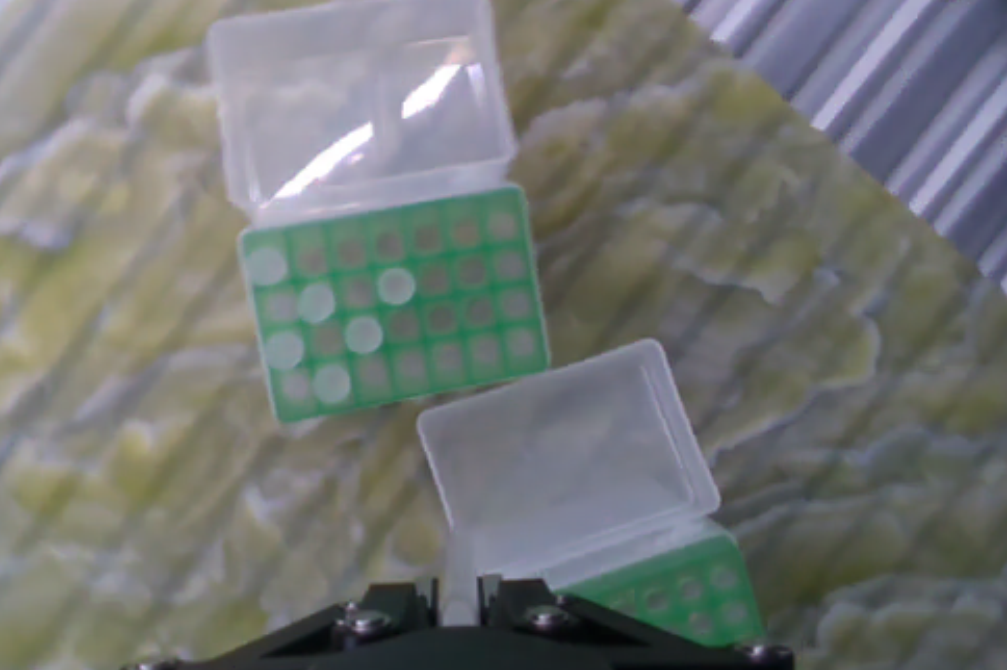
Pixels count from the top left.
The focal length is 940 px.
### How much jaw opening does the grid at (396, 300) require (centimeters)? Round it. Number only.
8

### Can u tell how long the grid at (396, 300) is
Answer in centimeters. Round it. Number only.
12

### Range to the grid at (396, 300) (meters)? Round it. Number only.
0.40

